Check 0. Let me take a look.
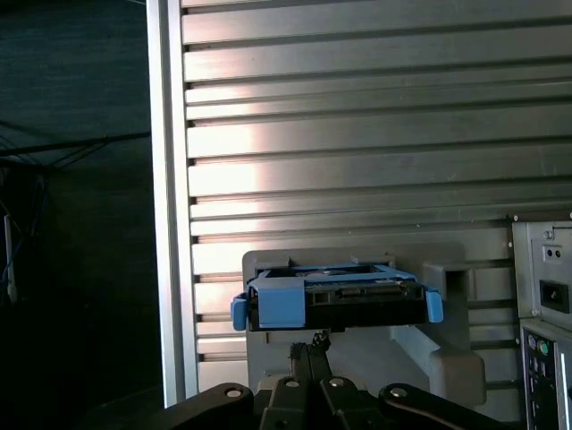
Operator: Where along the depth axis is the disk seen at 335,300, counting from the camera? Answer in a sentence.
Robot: Its depth is about 19.9 cm.
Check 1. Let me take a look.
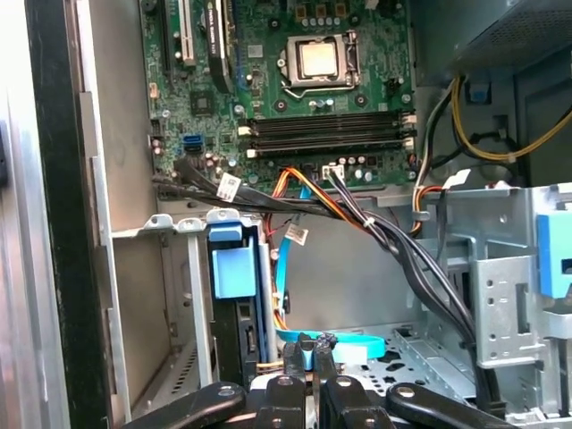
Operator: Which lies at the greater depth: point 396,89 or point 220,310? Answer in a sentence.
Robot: The farther one is point 396,89.
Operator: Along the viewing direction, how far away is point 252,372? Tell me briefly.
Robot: 18.7 cm, roughly.
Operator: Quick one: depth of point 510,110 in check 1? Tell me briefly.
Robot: 34.6 cm.
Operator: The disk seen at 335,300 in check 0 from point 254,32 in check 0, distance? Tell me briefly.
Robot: Close to 29.2 cm.
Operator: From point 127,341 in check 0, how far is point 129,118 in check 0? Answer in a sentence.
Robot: It comes to 74.3 cm.
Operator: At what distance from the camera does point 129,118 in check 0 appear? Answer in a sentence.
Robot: I'd estimate 118.4 cm.
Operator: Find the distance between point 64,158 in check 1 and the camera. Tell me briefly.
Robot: 16.5 cm, roughly.
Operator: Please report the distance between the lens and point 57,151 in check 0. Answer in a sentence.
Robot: The depth is 118.2 cm.
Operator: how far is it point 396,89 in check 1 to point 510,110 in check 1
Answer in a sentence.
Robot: That's roughly 12.2 cm.
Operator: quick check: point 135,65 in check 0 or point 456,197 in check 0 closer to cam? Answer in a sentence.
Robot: The closer one is point 456,197 in check 0.
